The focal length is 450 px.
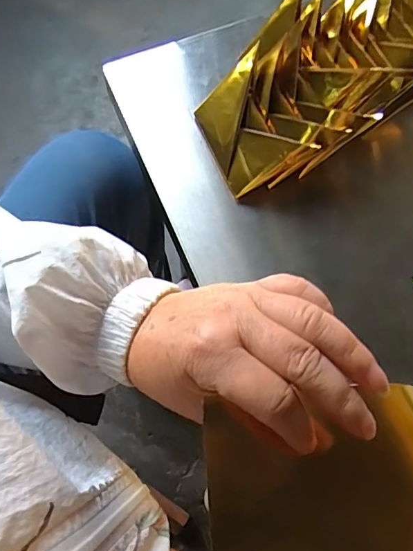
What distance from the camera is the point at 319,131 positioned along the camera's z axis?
38.1 cm

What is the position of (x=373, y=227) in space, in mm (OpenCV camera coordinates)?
(140, -38, 390)

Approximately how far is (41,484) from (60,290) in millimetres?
92

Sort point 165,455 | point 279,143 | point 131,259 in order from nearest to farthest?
1. point 131,259
2. point 279,143
3. point 165,455

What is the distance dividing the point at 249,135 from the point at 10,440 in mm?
302

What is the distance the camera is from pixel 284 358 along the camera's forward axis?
7.54 inches

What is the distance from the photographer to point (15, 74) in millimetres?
1126

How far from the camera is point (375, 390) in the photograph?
19.6 cm

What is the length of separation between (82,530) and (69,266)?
12.4cm

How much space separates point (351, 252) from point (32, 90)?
97.8cm

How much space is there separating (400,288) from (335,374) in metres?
0.207

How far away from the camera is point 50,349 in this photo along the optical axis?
0.745ft

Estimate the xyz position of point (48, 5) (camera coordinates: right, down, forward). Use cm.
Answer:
(-38.5, -64.3, 121.4)

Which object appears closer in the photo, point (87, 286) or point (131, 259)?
point (87, 286)

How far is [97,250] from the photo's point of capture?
246mm

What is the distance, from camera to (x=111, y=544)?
0.199 meters

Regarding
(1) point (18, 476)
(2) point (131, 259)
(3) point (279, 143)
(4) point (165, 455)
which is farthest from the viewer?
(4) point (165, 455)

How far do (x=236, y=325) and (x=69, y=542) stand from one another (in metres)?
0.115

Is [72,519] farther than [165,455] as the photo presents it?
No

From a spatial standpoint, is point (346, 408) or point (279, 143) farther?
point (279, 143)

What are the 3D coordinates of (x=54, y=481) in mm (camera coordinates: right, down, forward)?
(-64, 88, 183)

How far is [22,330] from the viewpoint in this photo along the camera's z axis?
0.709ft

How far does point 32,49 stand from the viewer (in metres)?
1.116
